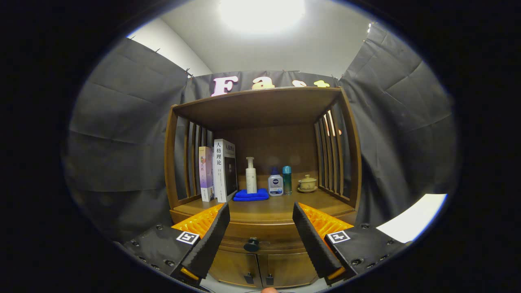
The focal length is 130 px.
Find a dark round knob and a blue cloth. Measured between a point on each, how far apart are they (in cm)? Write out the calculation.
Dark round knob: at (252, 245), depth ~ 25.4 cm
Blue cloth: at (243, 196), depth ~ 46.7 cm
Gap in the image plane ~ 9.2 cm
Depth gap = 46.7 - 25.4 = 21.3 cm
Total distance = sqrt(gap in the image plane**2 + depth gap**2) = sqrt(9.2**2 + 21.3**2) = 23.2 cm
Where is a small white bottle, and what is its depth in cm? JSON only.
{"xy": [250, 170], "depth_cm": 53.6}
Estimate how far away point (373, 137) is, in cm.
82.3
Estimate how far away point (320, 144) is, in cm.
58.1
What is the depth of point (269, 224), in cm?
27.5
